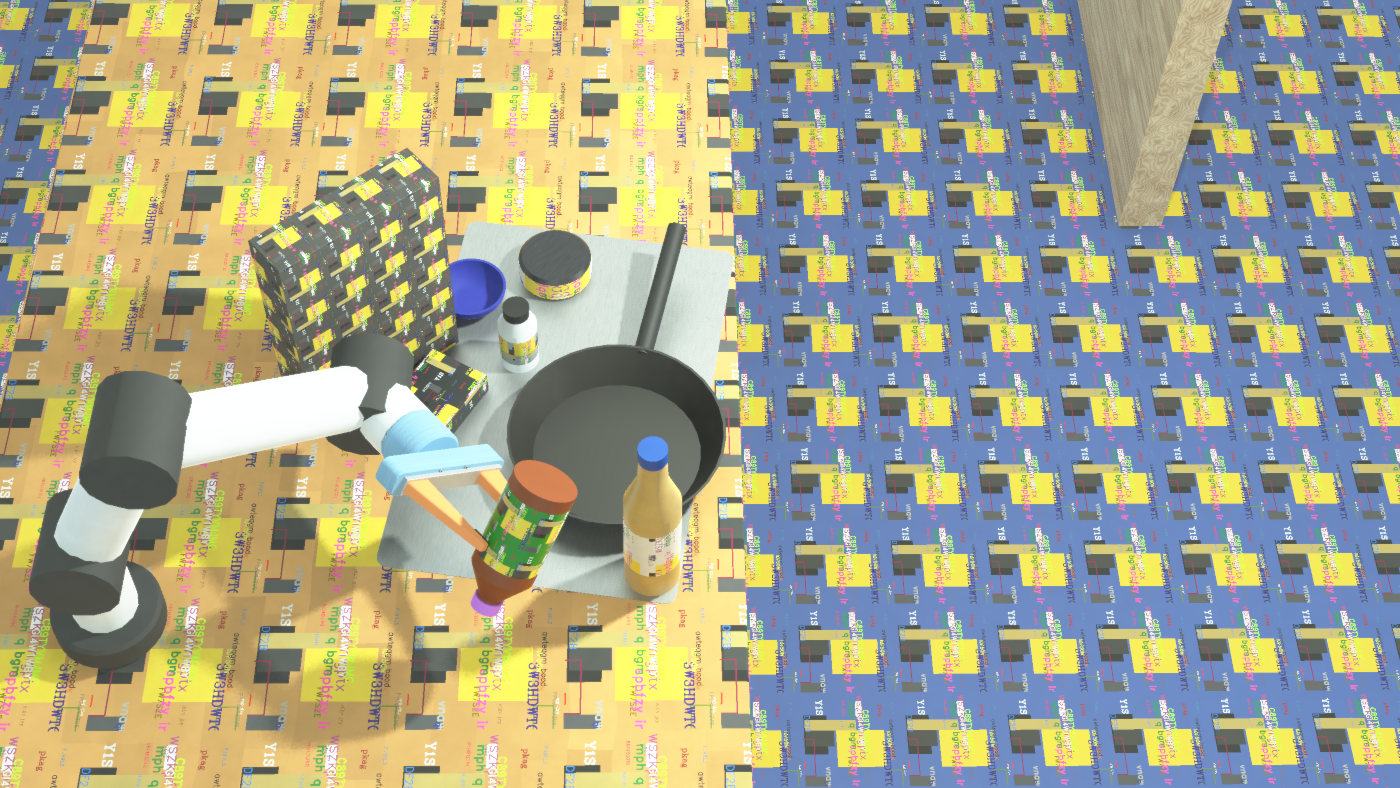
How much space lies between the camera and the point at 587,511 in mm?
2194

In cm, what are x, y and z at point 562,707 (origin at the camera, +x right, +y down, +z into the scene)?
(-14.0, 31.9, 205.9)

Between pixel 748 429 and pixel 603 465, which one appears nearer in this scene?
pixel 603 465

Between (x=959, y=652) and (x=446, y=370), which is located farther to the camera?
(x=959, y=652)

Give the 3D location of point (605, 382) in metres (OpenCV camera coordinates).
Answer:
(-0.107, -0.013, 2.292)

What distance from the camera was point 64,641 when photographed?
6.736 feet

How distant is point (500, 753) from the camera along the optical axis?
2.03 meters

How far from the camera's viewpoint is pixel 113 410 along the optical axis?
180.8cm

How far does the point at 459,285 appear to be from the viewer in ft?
7.79

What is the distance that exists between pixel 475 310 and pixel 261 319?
0.813 feet

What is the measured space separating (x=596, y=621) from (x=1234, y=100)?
226.0 centimetres

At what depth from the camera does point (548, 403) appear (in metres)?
2.27

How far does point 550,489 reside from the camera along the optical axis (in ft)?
6.36

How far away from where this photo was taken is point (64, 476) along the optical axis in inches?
87.04

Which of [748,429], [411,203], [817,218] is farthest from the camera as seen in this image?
[817,218]

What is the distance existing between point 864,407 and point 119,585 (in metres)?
1.71

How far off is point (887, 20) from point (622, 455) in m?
2.00
